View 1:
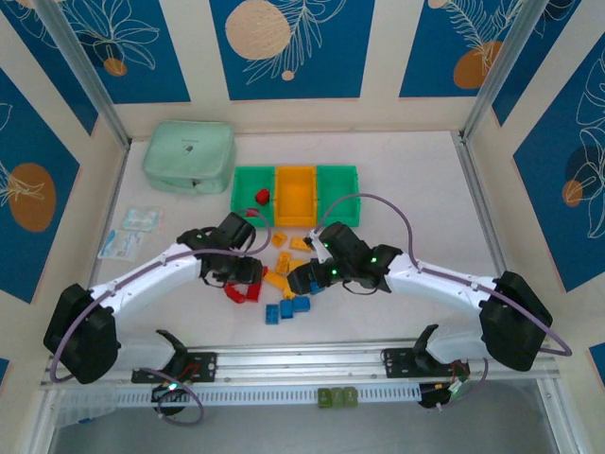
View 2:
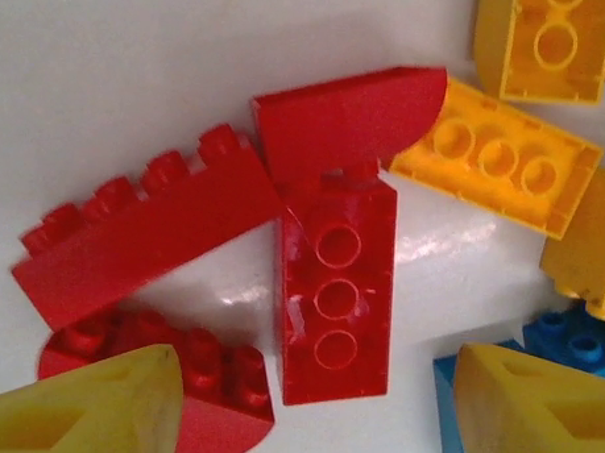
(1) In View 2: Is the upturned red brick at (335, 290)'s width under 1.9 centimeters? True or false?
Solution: false
